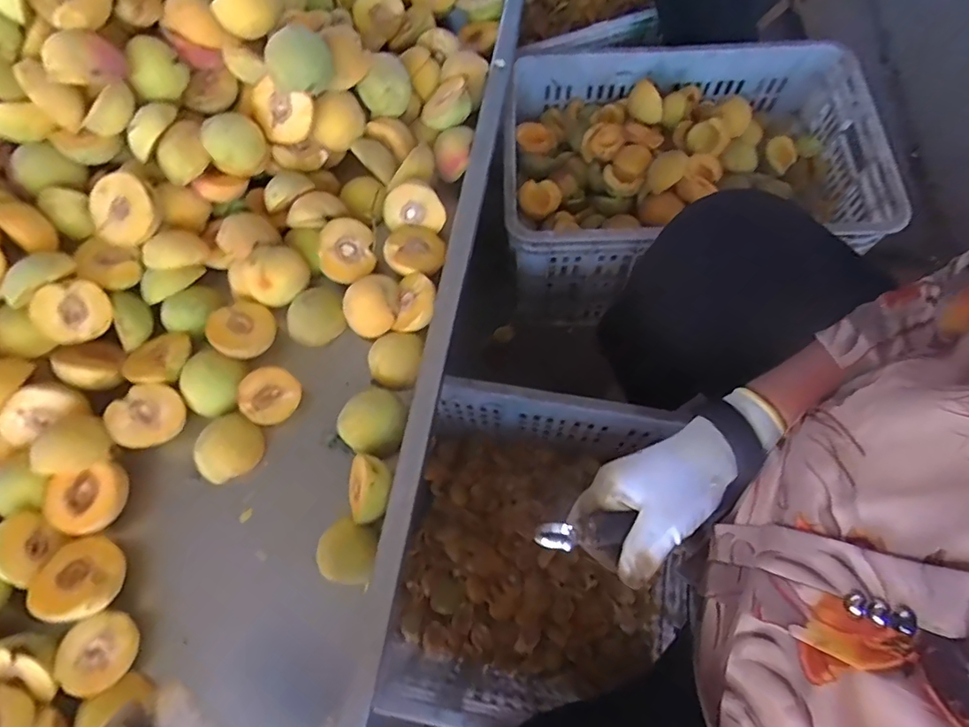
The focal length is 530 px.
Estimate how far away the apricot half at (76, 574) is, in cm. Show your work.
Edges: (30, 581), (124, 581)
Physical size ~ 7.9 cm
Size in pixels = 124 - 30 = 94 px
Distance = focal length * physical size / size in pixels = 530 * 7.9 / 94 = 44.5 cm
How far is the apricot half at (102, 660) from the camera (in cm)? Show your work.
Edges: (95, 614), (95, 695)
Physical size ~ 6.6 cm
Size in pixels = 695 - 614 = 81 px
Distance = focal length * physical size / size in pixels = 530 * 6.6 / 81 = 43.2 cm
